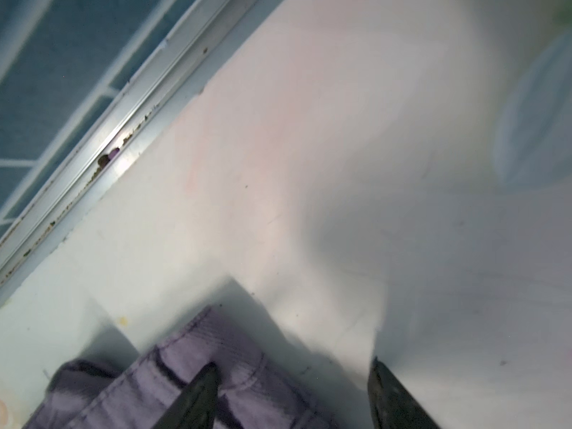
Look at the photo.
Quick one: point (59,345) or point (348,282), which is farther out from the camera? Point (59,345).
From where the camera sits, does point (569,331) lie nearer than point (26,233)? Yes.
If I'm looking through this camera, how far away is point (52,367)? Approximately 14.0cm.
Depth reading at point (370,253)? Approximately 9.0cm.
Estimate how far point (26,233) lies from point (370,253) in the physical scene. Approximately 17.4cm.
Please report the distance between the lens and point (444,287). Approximately 8.6cm.
